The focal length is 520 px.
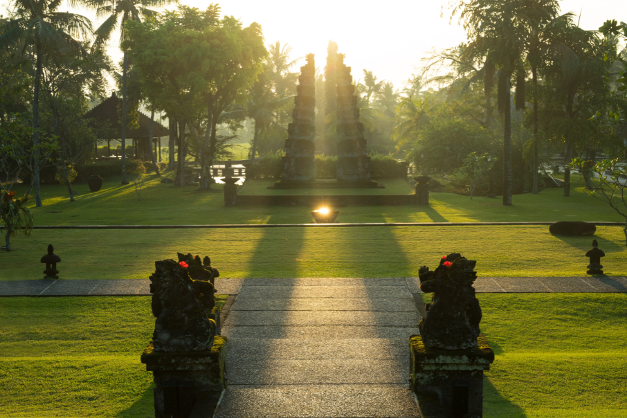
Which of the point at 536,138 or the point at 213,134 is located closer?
the point at 536,138

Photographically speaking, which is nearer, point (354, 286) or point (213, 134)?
point (354, 286)

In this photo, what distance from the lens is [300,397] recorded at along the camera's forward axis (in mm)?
4832

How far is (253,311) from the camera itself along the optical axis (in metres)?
8.52

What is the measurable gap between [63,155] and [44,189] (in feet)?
9.03

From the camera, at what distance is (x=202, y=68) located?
3089cm

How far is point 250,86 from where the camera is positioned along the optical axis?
112 ft

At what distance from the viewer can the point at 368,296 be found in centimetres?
930

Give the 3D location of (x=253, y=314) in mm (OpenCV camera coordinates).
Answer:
(-975, 1702, 8336)

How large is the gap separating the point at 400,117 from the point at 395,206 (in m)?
34.5

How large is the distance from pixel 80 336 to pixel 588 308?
8.15 metres

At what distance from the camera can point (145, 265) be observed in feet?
40.4

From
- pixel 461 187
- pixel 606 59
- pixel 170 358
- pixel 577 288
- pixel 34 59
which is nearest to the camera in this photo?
pixel 170 358

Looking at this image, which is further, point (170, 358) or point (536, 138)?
point (536, 138)

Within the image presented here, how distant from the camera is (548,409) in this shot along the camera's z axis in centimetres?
504

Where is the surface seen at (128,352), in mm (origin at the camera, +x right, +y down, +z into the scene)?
(-2486, 1931, 6961)

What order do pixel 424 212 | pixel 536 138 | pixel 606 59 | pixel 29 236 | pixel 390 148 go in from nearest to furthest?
1. pixel 606 59
2. pixel 29 236
3. pixel 424 212
4. pixel 536 138
5. pixel 390 148

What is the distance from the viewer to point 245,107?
5006 centimetres

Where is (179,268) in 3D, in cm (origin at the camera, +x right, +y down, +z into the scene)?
(-128, 57, 495)

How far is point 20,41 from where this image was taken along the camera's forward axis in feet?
88.9

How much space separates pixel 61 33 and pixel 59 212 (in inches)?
381

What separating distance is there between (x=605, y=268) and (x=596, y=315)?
3716 mm

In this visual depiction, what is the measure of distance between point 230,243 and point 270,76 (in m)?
47.8
